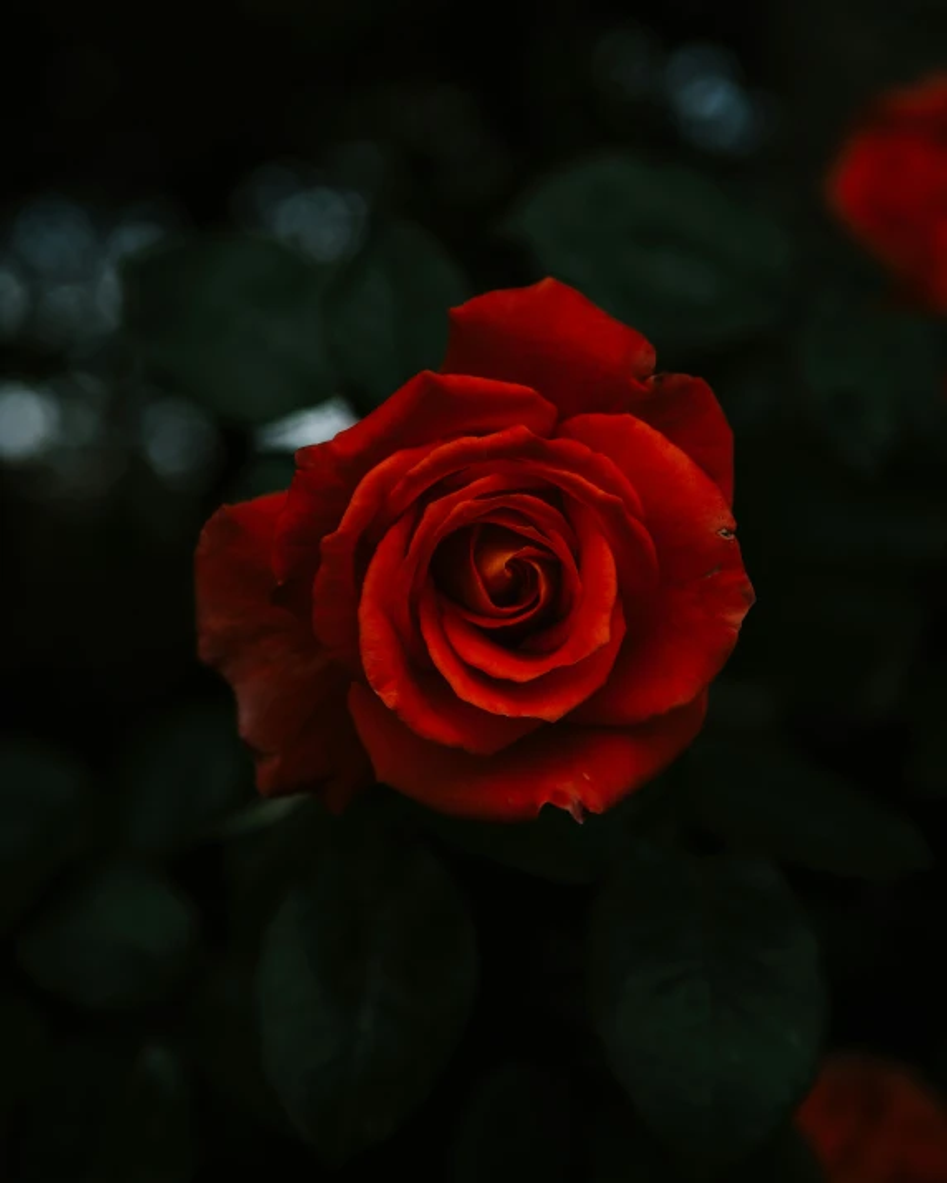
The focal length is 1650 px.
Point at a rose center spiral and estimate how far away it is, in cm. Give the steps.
Location: (497, 574)
Edges: (437, 553), (557, 594)
Apparent size = √((557 - 437)² + (594 - 553)²) = 127 px
Real size ≈ 2.1 cm
Depth = focal length · real size / apparent size = 1650 · 2.1 / 127 = 27.3 cm
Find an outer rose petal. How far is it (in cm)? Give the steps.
Location: (522, 763)
Edges: (373, 763), (691, 740)
Apparent size = √((691 - 373)² + (763 - 740)²) = 319 px
Real size ≈ 5.0 cm
Depth = focal length · real size / apparent size = 1650 · 5.0 / 319 = 25.9 cm
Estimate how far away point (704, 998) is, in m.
0.288
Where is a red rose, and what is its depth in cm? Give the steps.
Location: (485, 578)
Edges: (252, 747), (719, 409)
Apparent size = √((719 - 252)² + (747 - 409)²) = 576 px
Real size ≈ 9.2 cm
Depth = focal length · real size / apparent size = 1650 · 9.2 / 576 = 26.4 cm
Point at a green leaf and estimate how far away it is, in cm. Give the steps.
Location: (365, 986)
Edges: (331, 1162), (388, 834)
Apparent size = √((388 - 331)² + (1162 - 834)²) = 333 px
Real size ≈ 6.0 cm
Depth = focal length · real size / apparent size = 1650 · 6.0 / 333 = 29.7 cm
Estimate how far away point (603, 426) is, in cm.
26.4
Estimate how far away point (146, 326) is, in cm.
34.7
